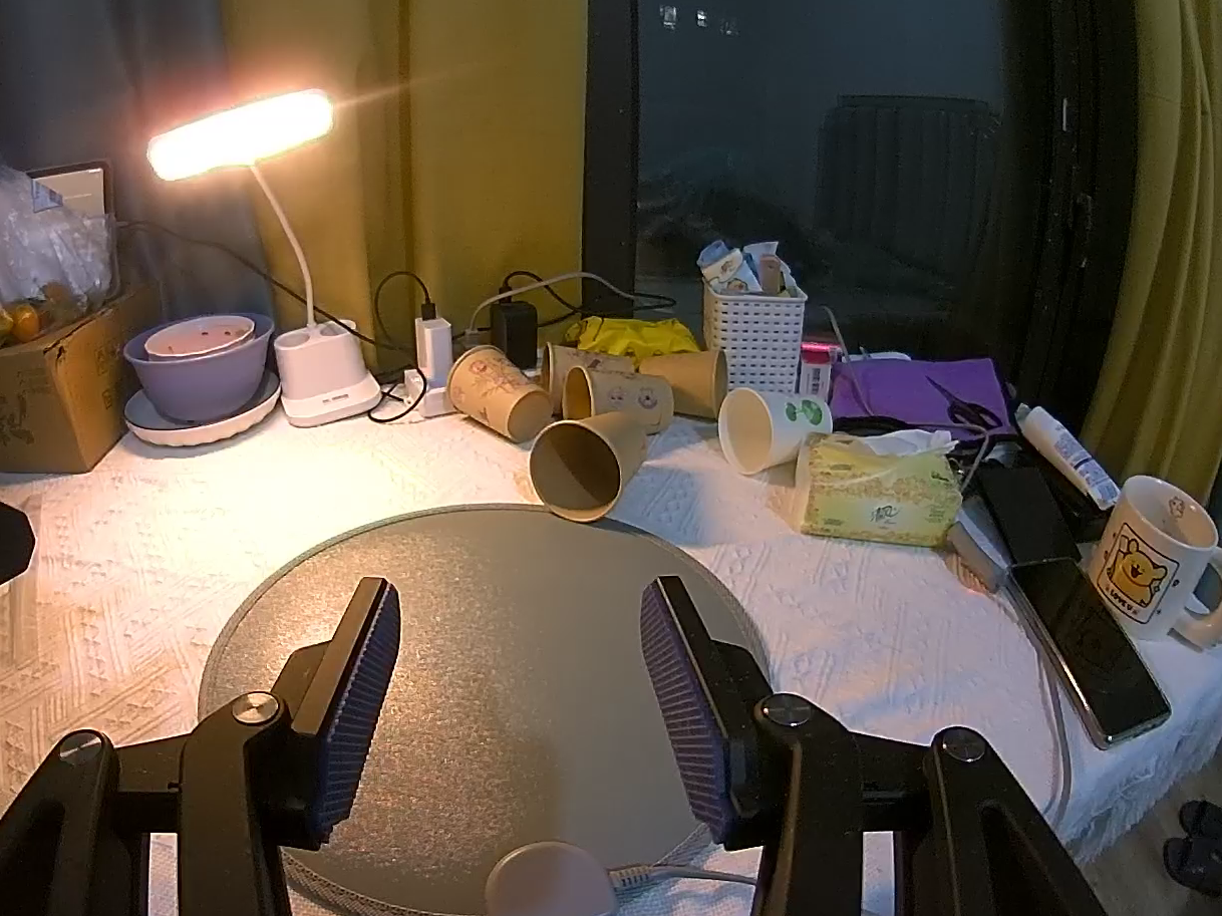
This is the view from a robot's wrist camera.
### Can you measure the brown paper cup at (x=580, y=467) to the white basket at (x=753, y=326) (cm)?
around 26.2 cm

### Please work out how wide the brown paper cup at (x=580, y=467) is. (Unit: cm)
around 8.3 cm

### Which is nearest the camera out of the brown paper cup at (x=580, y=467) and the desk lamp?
the brown paper cup

